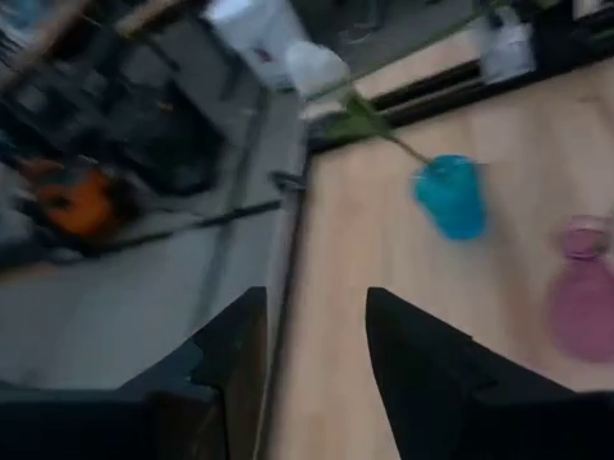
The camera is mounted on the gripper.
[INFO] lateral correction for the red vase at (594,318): right by 23 cm
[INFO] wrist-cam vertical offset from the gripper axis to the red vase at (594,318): down by 12 cm
